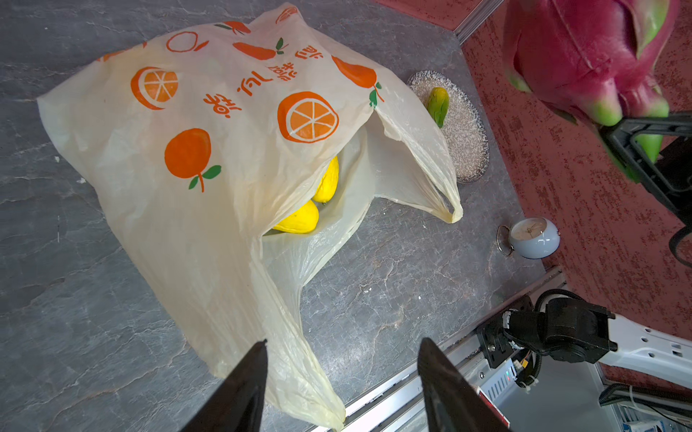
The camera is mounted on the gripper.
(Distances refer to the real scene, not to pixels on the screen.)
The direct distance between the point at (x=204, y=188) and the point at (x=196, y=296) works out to 2.9 in.
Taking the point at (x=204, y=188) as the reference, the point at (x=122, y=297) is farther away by 2.2 in.
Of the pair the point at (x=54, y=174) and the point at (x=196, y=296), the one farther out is the point at (x=54, y=174).
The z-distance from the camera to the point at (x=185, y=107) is 8.3 in.
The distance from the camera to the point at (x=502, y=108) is 28.9 in.
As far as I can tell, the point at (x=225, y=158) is 7.6 in from the camera.
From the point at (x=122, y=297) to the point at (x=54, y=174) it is 5.3 in.
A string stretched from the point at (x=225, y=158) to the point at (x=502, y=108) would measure 32.8 in.
